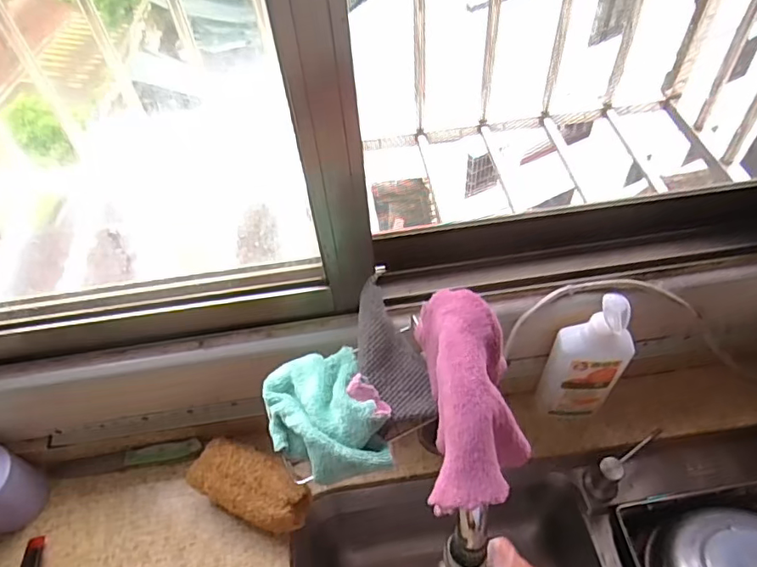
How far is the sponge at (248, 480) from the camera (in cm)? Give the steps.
Edge pixels: (194, 461), (305, 522)
True span ≈ 15.5 cm
Span in the image = √((305 - 194)² + (522 - 461)²) = 127 px
Focal length ≈ 540 px
Depth = focal length · true span / span in the image = 540 · 15.5 / 127 = 65.9 cm
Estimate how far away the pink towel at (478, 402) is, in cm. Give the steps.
Edge pixels: (465, 288), (479, 506)
True span ≈ 16.4 cm
Span in the image = √((479 - 465)² + (506 - 288)²) = 218 px
Depth = focal length · true span / span in the image = 540 · 16.4 / 218 = 40.6 cm
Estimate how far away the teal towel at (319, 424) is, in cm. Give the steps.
Edge pixels: (309, 353), (348, 479)
True span ≈ 12.3 cm
Span in the image = √((348 - 309)² + (479 - 353)²) = 132 px
Depth = focal length · true span / span in the image = 540 · 12.3 / 132 = 50.3 cm
